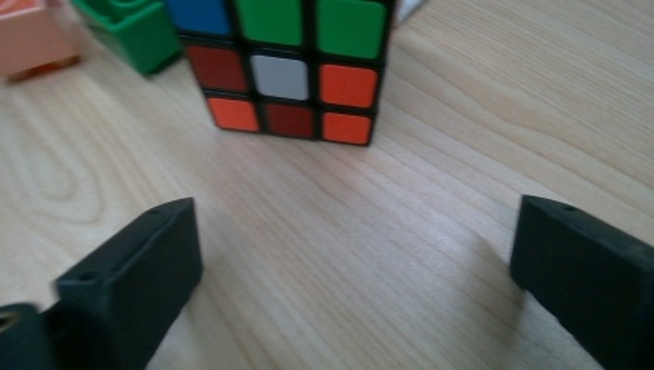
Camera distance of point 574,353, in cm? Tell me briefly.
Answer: Point 574,353 appears at a camera distance of 8.8cm.
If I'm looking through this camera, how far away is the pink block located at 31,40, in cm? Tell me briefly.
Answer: Seen from the camera, the pink block located at 31,40 lies at a depth of 12.0cm.
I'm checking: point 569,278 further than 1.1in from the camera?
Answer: yes
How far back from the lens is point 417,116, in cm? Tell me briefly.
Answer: Relative to the camera, point 417,116 sits at a depth of 12.5cm.
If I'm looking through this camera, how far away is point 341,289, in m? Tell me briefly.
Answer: Looking through the camera, point 341,289 is about 0.095m away.
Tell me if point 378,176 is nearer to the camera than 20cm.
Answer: yes
